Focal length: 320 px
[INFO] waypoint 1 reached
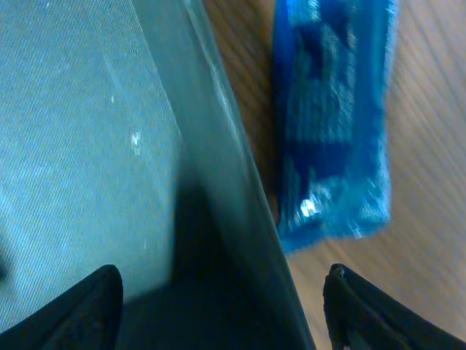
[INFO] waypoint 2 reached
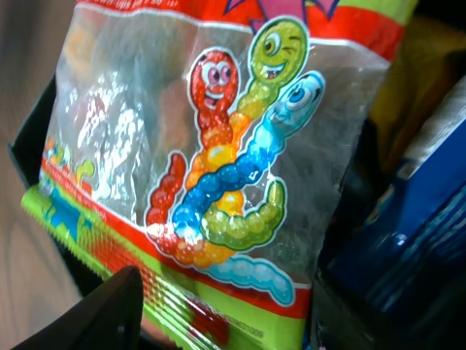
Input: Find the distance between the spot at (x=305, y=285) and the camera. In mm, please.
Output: 87 millimetres
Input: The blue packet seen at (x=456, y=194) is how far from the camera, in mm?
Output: 102 millimetres
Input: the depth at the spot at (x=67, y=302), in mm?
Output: 245 millimetres
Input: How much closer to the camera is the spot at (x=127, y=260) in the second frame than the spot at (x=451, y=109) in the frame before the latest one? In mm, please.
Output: 70 millimetres
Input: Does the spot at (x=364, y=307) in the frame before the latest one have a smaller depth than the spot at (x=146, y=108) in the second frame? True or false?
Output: True
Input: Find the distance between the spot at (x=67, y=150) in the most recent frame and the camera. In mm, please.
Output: 132 millimetres
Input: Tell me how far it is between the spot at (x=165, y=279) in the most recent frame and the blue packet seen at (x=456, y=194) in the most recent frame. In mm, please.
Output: 97 millimetres
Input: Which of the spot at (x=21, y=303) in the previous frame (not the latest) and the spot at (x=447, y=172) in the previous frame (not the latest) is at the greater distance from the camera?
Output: The spot at (x=447, y=172) in the previous frame (not the latest)
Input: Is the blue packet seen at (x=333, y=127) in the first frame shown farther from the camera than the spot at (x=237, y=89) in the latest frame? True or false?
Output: True
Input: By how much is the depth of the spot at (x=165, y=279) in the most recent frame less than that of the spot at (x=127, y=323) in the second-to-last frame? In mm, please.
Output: 31 millimetres
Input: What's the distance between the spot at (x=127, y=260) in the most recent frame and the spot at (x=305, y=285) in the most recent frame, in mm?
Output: 64 millimetres
